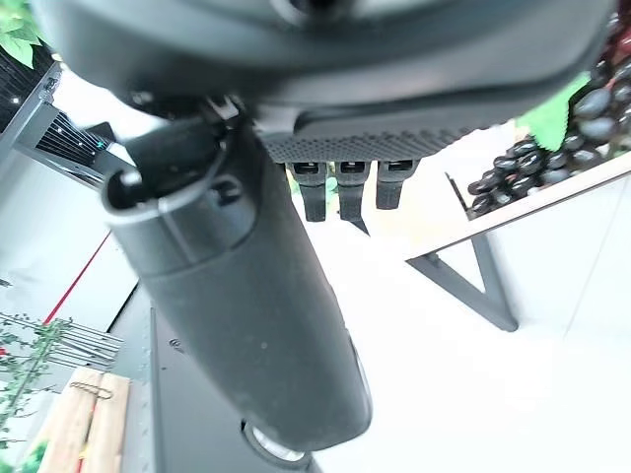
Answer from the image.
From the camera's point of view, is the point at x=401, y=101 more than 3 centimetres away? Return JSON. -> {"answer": true}
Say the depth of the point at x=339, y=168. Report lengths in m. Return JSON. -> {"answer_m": 0.135}
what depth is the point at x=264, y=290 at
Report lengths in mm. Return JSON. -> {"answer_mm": 61}
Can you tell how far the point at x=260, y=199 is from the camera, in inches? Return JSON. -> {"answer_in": 2.3}
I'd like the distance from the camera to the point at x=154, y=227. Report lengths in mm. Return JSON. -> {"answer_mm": 52}
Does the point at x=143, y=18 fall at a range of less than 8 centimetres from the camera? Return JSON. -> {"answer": true}
